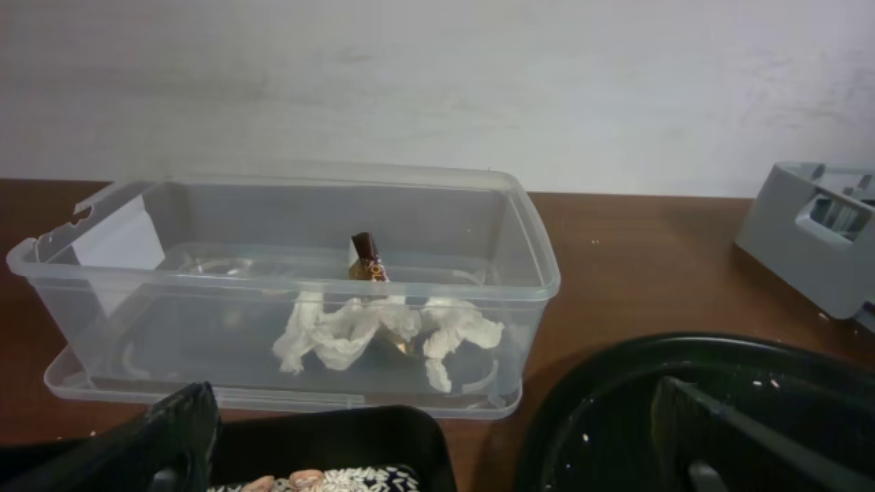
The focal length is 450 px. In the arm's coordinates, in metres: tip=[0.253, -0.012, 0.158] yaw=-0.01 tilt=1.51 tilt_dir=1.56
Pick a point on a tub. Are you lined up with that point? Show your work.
Tub: pixel (137, 274)
Spot straight below the gripper: below the image
Gap right in the image ≈ -0.159 m
Gap up in the image ≈ 0.134 m
Image right, in the arm's axes = (cos(yaw), sin(yaw)) = (cos(-0.01), sin(-0.01)) = (1.000, -0.010)
Image up, in the arm's axes = (-sin(yaw), cos(yaw)) = (0.010, 1.000)
Move = gap right * image right + gap up * image up = -0.159 * (1.000, -0.010) + 0.134 * (0.010, 1.000) = (-0.158, 0.136) m
Target = tip + move = (0.253, -0.012) + (-0.158, 0.136) = (0.095, 0.124) m
Distance to move = sqrt((-0.158)^2 + 0.136^2) = 0.208 m
Lined up (within 0.02 m)? 0.208 >= 0.02, so no
